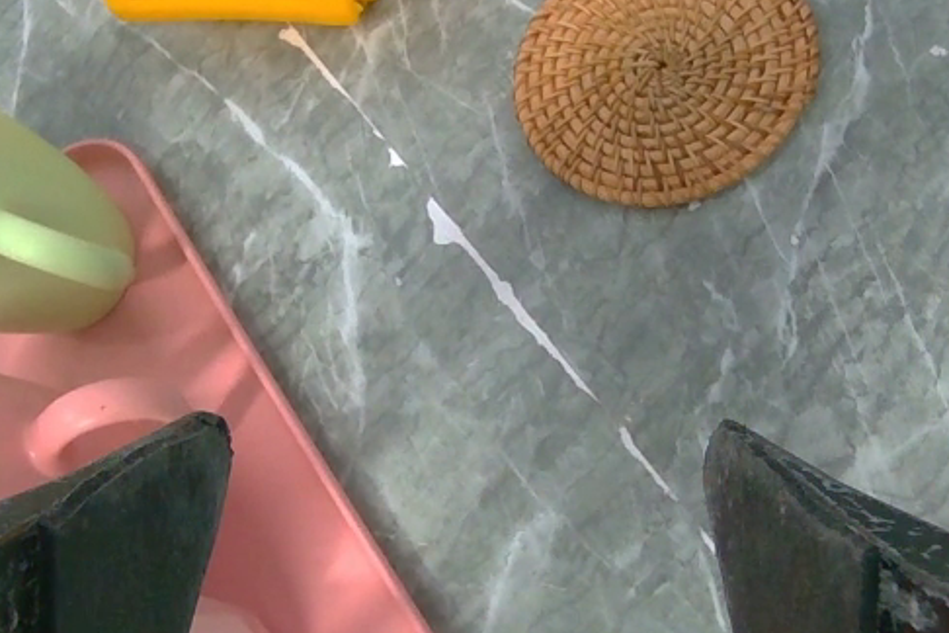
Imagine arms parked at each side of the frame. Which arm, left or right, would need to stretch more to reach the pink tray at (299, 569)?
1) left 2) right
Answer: 2
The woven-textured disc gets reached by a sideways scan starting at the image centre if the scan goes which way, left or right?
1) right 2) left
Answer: 1
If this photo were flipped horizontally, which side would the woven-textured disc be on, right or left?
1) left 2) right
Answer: 1
